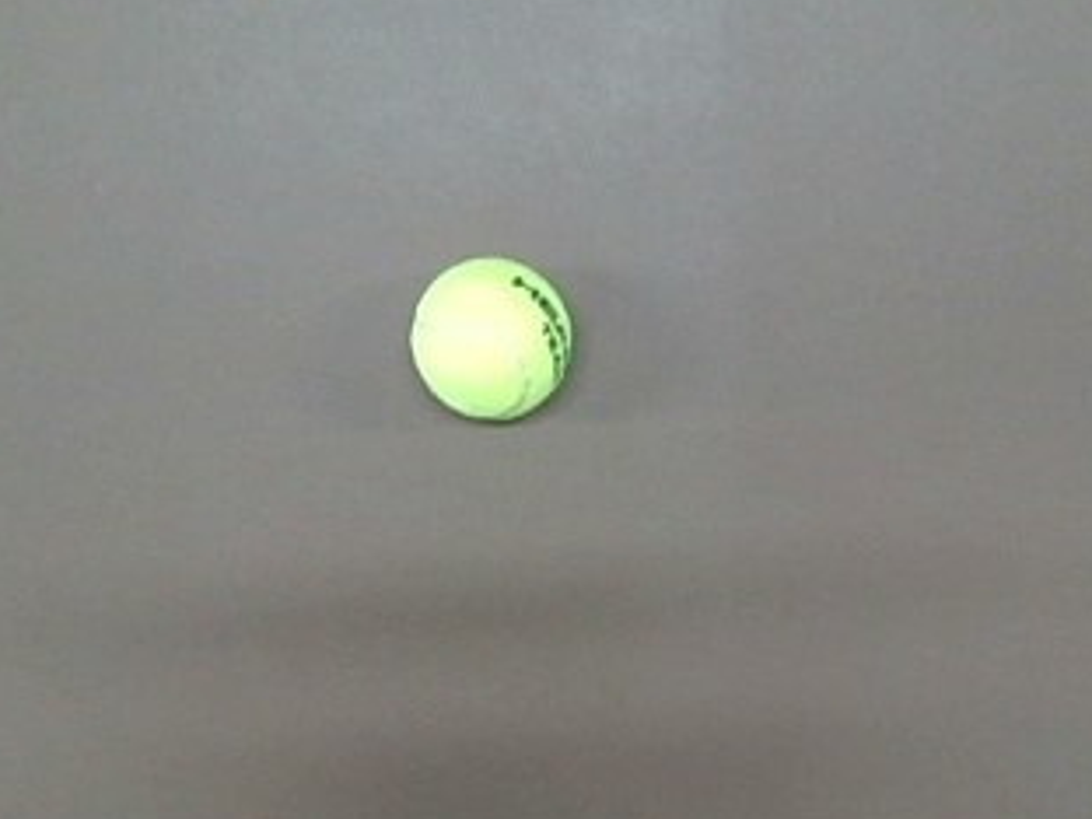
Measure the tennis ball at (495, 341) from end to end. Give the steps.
Real size ≈ 6.3 cm
Edges: (435, 281), (547, 393)
Apparent size = √((547 − 435)² + (393 − 281)²) = 158 px
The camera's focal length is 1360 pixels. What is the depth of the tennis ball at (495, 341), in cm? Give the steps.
Distance from the camera = focal length × real size ÷ apparent size = 1360 × 6.3 ÷ 158 = 54.2 cm
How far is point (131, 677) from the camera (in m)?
0.621
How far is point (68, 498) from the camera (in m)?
0.604
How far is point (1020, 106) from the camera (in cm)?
56.9
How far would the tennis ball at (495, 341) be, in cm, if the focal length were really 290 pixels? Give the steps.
Distance from the camera = focal length × real size ÷ apparent size = 290 × 6.3 ÷ 158 = 11.6 cm
